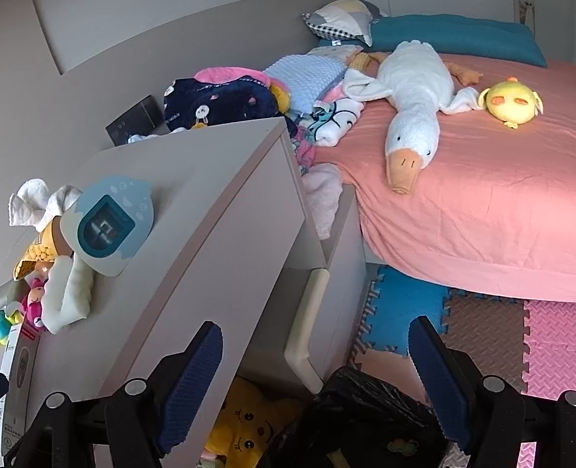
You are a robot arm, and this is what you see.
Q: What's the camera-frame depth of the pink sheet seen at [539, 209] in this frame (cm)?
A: 56.4
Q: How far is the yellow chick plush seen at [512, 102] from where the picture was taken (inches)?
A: 27.2
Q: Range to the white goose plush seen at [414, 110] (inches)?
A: 27.6
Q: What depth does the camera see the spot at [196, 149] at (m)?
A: 0.395
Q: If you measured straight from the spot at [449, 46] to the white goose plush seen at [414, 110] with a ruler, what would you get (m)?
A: 1.076
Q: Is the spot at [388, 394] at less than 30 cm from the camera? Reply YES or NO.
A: NO
